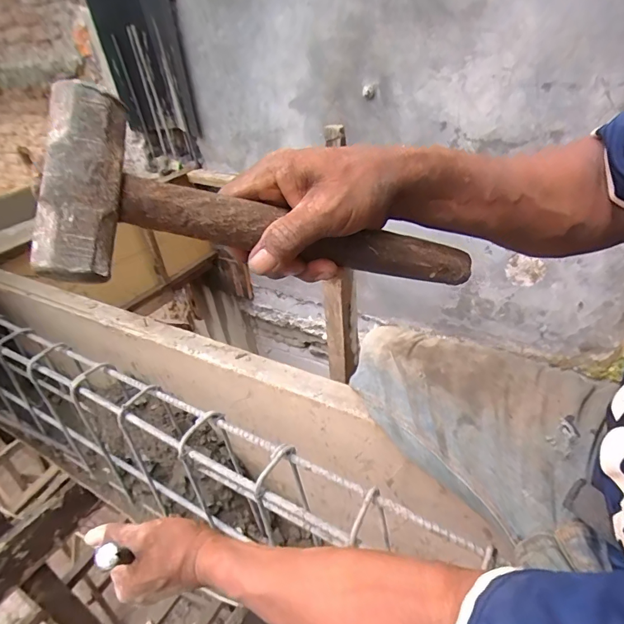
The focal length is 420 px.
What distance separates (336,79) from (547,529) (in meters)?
1.189

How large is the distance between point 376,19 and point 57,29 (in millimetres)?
1439

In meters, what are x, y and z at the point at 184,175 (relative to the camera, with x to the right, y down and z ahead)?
(-0.492, -0.526, 1.619)

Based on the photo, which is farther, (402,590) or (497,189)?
(497,189)

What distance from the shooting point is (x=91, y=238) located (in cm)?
21.2

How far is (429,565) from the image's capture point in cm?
27.9

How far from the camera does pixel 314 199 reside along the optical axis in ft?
0.841

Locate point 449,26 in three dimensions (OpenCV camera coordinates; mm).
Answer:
(321, -666, 981)

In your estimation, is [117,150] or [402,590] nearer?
[117,150]

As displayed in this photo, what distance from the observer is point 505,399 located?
0.445 m

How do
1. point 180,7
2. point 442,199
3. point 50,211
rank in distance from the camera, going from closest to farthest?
point 50,211, point 442,199, point 180,7

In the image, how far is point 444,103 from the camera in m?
1.082

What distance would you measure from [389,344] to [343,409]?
0.378 feet

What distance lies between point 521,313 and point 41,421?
1377mm

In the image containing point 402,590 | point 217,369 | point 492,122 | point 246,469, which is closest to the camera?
point 402,590

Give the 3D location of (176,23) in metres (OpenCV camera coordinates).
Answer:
(-0.436, -0.931, 1.359)

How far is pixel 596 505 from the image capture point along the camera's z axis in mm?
286

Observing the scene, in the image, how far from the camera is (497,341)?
1448mm

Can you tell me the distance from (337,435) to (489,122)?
0.885 meters

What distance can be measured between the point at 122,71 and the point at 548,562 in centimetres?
187.9

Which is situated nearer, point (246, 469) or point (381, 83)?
point (246, 469)

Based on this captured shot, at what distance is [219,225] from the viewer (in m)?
0.252

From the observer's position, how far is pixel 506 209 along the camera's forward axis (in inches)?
12.77
